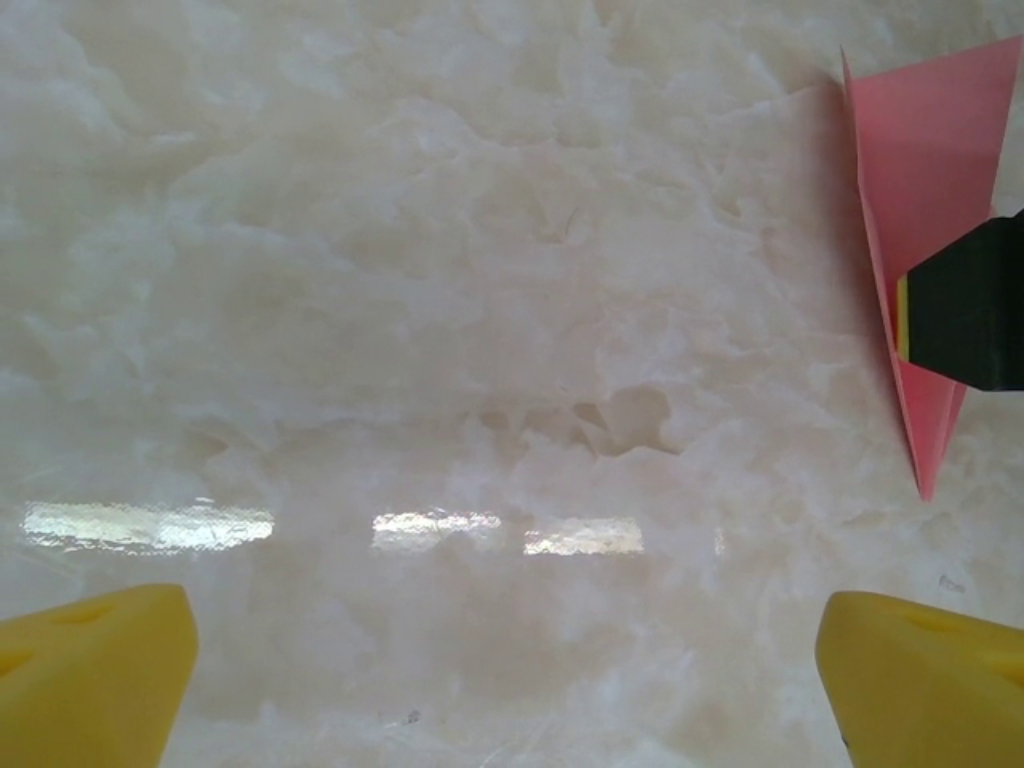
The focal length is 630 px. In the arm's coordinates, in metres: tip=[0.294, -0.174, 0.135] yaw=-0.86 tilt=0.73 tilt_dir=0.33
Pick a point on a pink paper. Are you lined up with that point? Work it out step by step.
Pink paper: pixel (930, 120)
Spot straight below the gripper: (387, 565)
Offset right in the image ≈ 0.228 m
Offset up in the image ≈ 0.191 m
Image right, in the arm's axes = (cos(yaw), sin(yaw)) = (cos(-0.86), sin(-0.86)) = (0.652, -0.758)
Image up, in the arm's axes = (-sin(yaw), cos(yaw)) = (0.758, 0.652)
Move = offset right · image right + offset up · image up = 0.228 · (0.652, -0.758) + 0.191 · (0.758, 0.652) = (0.293, -0.048) m
Target = tip + move = (0.294, -0.174) + (0.293, -0.048) = (0.587, -0.222) m
Length of the move = √(0.293² + (-0.048)²) = 0.297 m
Lined up (within 0.02 m)? 0.297 ≥ 0.02, so no
